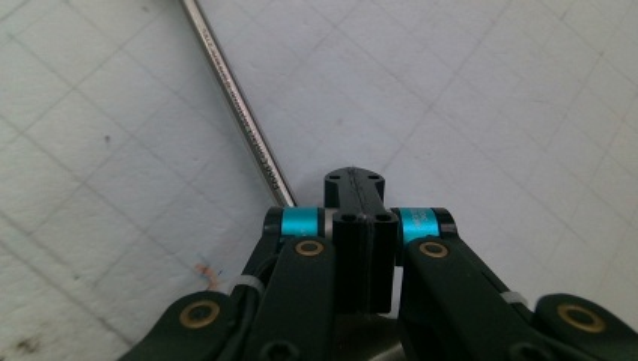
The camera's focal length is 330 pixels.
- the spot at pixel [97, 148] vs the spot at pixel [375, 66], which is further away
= spot at pixel [375, 66]
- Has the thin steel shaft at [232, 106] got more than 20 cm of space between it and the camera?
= no
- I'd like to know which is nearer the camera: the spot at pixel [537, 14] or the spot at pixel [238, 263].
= spot at pixel [238, 263]
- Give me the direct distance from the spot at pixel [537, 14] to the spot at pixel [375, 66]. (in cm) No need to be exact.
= 8
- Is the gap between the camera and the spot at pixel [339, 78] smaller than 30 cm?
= yes
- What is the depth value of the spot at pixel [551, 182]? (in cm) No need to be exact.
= 13
